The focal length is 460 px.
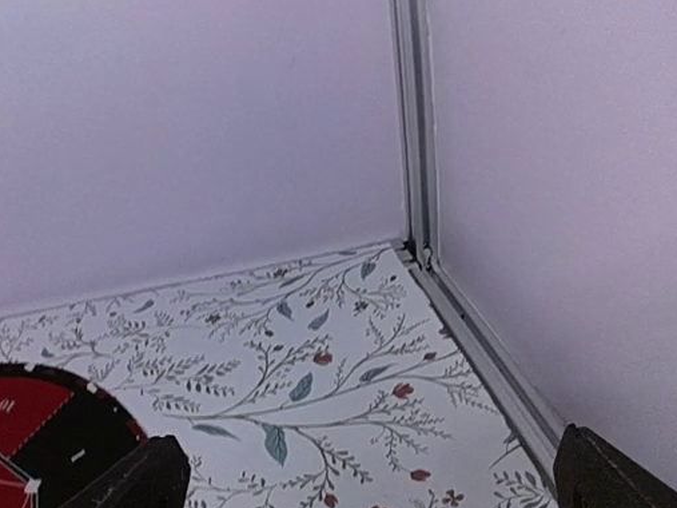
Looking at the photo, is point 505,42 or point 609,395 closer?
point 609,395

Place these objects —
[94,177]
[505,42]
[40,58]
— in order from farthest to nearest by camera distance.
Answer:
1. [94,177]
2. [40,58]
3. [505,42]

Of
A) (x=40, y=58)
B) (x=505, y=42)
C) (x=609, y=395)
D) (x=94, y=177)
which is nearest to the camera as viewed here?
(x=609, y=395)

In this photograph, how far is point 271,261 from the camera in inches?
20.28

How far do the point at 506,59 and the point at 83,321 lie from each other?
18.80 inches

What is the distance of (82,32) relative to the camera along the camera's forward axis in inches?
14.34

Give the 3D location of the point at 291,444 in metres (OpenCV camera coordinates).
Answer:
(-0.033, 0.130, 0.293)

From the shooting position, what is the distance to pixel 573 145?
0.795 feet

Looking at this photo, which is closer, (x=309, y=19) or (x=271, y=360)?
(x=271, y=360)

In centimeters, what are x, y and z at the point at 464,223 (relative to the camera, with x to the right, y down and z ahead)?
(12.3, -2.9, 43.6)

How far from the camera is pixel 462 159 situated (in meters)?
0.406

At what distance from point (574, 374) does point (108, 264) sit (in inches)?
18.89

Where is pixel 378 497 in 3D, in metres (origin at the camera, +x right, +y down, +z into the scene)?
(0.023, 0.147, 0.249)

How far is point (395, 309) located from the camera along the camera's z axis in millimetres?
410

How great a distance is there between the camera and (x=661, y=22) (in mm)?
149

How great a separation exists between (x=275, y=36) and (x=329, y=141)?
12.4 cm

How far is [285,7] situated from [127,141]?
0.208m

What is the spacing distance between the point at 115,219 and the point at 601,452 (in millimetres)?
494

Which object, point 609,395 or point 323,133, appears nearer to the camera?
point 609,395

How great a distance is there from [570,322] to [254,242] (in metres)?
0.345

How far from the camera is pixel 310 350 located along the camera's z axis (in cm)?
37.6

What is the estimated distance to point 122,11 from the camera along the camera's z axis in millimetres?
365

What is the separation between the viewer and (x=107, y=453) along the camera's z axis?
28.8cm
